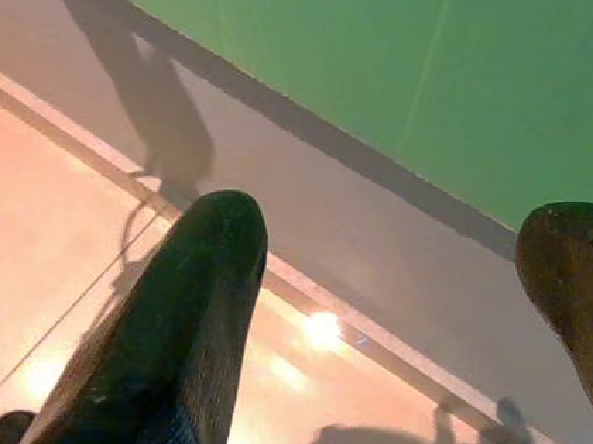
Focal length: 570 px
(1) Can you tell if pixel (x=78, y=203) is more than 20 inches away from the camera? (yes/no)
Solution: yes
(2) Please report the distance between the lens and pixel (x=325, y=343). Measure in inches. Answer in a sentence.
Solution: In this image, the depth of pixel (x=325, y=343) is roughly 28.8 inches.
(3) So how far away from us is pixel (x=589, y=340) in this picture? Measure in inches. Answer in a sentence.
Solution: The distance from the camera to pixel (x=589, y=340) comes out to 3.1 inches.
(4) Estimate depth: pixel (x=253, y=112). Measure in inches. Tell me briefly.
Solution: The camera depth at pixel (x=253, y=112) is 15.2 inches.
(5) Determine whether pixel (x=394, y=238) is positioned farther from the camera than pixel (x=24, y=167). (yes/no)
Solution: no
